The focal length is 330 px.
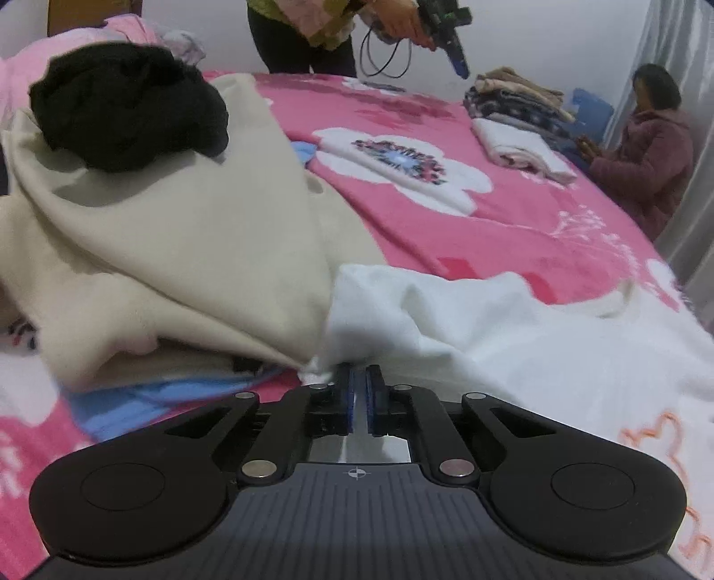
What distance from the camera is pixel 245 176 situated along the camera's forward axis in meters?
0.216

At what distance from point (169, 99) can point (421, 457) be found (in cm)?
25.7

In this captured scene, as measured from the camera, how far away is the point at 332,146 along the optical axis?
0.388 m

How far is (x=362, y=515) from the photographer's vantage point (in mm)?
48

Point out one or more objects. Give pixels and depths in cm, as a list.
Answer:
- cream garment [178,249]: 14.7 cm

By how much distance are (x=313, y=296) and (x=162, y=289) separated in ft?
0.245

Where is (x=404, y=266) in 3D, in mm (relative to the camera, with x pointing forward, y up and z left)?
(256, 22, -35)

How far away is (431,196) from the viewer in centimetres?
35.2

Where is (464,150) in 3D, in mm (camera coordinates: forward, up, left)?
(502, 239, -175)

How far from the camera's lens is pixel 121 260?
13.3cm

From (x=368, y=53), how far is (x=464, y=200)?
4.128 ft

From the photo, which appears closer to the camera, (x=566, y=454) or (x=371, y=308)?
(x=566, y=454)

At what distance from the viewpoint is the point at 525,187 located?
43.5 centimetres

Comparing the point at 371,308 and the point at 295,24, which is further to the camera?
the point at 295,24

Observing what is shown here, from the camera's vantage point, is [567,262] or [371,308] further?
[567,262]

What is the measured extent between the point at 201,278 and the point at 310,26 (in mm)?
917

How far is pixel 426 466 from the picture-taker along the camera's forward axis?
0.061m

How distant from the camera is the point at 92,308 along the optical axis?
0.118m
